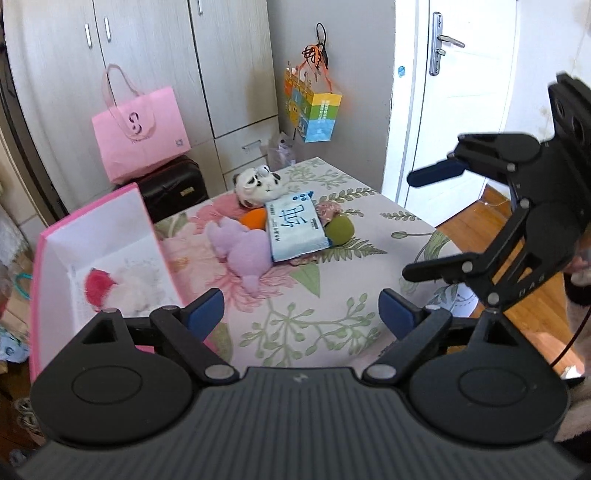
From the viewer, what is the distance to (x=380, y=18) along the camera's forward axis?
1.874ft

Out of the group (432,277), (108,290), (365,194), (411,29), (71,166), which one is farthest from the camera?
(71,166)

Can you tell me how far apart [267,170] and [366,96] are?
51.8 centimetres

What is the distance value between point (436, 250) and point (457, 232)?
108.4 centimetres

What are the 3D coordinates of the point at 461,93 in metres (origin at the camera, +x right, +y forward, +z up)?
(0.619, 0.820, 0.509)

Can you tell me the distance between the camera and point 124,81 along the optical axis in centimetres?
72.4

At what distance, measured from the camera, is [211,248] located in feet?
1.388

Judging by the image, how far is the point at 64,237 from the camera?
0.334 metres

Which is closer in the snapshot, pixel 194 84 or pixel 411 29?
pixel 411 29

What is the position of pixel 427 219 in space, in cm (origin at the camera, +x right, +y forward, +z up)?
(61.9, 121.9, 3.9)

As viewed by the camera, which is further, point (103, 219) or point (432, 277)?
point (103, 219)

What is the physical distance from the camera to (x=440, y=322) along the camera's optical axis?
0.273 ft

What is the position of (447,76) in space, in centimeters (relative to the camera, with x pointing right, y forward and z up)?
(50.6, 73.2, 51.4)

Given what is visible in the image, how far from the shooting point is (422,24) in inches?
22.44

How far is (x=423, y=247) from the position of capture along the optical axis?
40.1 centimetres

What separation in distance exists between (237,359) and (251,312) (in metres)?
0.067

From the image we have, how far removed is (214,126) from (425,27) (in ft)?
2.918

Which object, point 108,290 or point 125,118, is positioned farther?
point 125,118

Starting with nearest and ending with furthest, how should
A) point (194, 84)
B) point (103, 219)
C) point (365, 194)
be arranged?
point (103, 219)
point (365, 194)
point (194, 84)

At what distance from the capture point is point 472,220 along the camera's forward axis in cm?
134.0

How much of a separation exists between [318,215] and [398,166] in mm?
598

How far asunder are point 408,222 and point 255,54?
0.982 metres

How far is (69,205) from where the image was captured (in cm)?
79.1
